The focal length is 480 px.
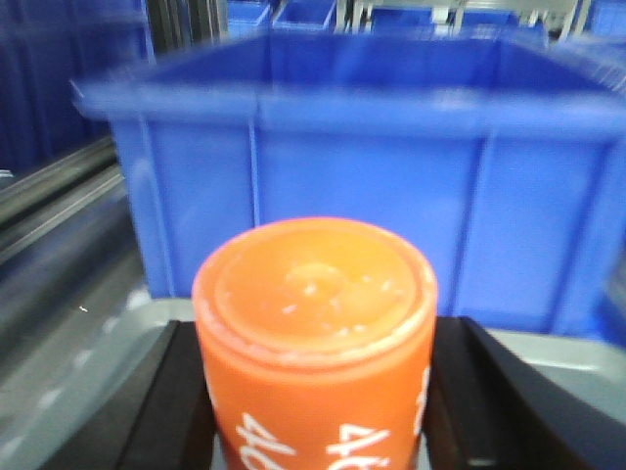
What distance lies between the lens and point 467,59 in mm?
682

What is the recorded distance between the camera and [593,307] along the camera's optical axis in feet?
1.06

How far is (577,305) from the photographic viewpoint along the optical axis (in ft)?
1.05

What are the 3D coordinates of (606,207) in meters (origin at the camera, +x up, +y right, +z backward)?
(0.007, 0.172, -0.286)

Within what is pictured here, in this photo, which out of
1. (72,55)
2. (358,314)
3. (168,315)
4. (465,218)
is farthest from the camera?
(72,55)

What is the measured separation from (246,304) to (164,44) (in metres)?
0.78

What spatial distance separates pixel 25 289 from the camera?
36.1 cm

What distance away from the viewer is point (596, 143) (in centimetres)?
26.8

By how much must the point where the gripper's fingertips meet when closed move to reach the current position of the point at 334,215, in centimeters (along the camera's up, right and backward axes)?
(3.2, 1.3, -19.0)

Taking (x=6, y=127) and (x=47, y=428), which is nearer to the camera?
(x=47, y=428)

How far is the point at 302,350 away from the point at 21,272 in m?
0.38

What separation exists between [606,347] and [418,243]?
14.3cm

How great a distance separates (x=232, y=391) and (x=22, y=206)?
52.8 centimetres

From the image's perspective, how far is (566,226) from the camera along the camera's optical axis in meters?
0.30

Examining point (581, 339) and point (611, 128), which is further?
point (581, 339)

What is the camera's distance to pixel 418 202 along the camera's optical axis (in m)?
0.30

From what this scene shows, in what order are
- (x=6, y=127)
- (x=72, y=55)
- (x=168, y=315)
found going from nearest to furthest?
1. (x=168, y=315)
2. (x=6, y=127)
3. (x=72, y=55)

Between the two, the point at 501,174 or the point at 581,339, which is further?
the point at 581,339

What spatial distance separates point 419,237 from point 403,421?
0.750ft

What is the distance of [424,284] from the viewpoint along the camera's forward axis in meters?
0.09

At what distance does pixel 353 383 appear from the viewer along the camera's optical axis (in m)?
0.08

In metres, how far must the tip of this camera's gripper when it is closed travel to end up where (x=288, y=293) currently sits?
0.04

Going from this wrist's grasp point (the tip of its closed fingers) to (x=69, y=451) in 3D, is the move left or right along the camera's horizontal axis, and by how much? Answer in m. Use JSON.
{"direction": "left", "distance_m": 0.037}

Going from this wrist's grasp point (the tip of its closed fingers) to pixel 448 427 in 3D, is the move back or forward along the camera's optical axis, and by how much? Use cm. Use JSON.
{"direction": "back", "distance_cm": 2.5}

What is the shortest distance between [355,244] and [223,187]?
8.74 inches

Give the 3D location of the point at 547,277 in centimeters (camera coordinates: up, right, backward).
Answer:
(-3.8, 15.1, -31.5)

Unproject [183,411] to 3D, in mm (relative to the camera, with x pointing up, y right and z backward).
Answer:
(-37, -25, -93)
